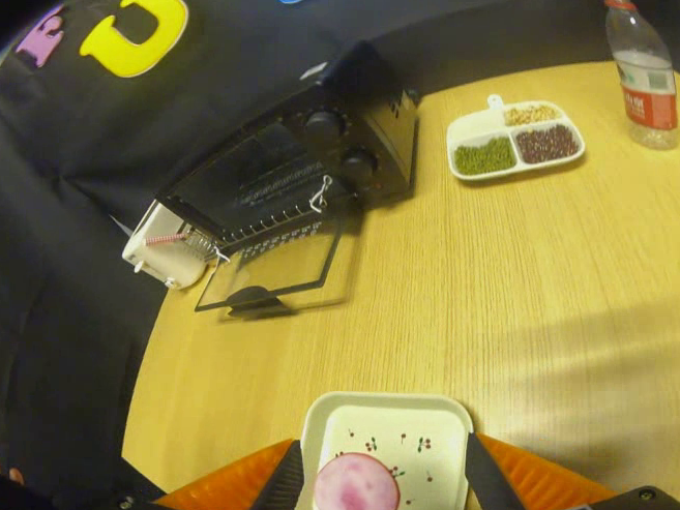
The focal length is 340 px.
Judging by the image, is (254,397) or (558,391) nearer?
(558,391)

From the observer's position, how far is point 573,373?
0.522 ft

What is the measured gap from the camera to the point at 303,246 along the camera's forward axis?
370mm

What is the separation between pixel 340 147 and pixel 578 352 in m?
0.296

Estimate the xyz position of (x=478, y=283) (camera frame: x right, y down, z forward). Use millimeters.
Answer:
(112, 24, 252)

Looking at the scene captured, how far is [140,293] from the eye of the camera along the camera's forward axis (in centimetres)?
107.9

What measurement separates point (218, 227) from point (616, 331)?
0.496 metres

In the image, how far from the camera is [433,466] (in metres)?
0.165

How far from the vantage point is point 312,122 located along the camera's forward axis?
0.949 feet

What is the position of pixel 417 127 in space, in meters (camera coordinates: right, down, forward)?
(0.114, -0.232, 0.478)

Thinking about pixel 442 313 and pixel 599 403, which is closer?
pixel 599 403

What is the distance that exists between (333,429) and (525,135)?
382 mm

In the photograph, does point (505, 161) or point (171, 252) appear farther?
point (171, 252)

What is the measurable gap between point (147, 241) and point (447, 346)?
0.514m

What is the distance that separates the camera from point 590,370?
6.01 inches

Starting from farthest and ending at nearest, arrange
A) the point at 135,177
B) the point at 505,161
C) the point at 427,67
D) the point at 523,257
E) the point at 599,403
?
1. the point at 135,177
2. the point at 427,67
3. the point at 505,161
4. the point at 523,257
5. the point at 599,403

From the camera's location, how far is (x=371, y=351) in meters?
0.271

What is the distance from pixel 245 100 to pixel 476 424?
66.6cm

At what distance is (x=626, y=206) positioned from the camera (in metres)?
0.204

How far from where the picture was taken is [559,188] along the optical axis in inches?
10.23

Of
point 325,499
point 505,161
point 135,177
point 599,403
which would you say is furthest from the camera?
point 135,177

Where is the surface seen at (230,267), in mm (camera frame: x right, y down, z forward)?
(-154, 16, 448)

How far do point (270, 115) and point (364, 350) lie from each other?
10.54 inches
